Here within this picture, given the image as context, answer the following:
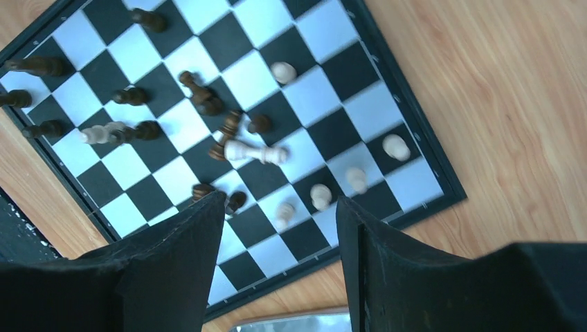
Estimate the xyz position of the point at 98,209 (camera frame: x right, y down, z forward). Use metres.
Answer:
(-0.189, 0.045, 0.290)

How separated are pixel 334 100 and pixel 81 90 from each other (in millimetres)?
222

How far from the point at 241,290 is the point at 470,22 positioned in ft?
1.02

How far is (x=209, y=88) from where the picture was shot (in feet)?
0.81

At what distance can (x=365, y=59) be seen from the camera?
228 mm

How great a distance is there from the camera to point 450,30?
234mm

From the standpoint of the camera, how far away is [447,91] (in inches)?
9.68

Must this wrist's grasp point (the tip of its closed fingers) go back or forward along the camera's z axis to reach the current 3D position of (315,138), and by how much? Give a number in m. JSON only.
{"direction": "forward", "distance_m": 0.098}

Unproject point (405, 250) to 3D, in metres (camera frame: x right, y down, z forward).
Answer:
(0.029, 0.022, 0.075)

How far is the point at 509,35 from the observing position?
23.0 centimetres

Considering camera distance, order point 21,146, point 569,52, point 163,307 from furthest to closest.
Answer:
point 21,146 → point 569,52 → point 163,307

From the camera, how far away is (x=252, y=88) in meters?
0.24

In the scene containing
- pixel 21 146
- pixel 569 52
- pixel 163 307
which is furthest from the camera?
pixel 21 146

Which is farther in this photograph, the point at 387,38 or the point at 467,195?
the point at 467,195

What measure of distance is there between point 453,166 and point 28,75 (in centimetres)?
38.6

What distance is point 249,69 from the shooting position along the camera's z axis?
239 millimetres

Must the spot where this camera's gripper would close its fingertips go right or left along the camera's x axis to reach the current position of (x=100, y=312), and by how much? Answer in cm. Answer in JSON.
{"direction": "left", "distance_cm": 3.1}

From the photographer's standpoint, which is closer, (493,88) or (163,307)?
(163,307)

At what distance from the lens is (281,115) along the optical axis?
245mm

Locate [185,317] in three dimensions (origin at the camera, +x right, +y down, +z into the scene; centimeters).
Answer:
(-3.4, 4.9, 9.5)

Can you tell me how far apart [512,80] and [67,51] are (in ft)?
1.22

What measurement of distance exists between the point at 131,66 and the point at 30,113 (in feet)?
0.38

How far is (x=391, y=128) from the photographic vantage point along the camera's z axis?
23.9cm

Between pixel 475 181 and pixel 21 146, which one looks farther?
pixel 21 146

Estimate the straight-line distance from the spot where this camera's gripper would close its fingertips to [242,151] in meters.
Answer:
0.10

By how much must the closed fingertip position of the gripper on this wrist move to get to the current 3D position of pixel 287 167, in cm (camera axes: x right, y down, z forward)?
(0.3, -1.6, 10.6)

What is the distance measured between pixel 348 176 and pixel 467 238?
135mm
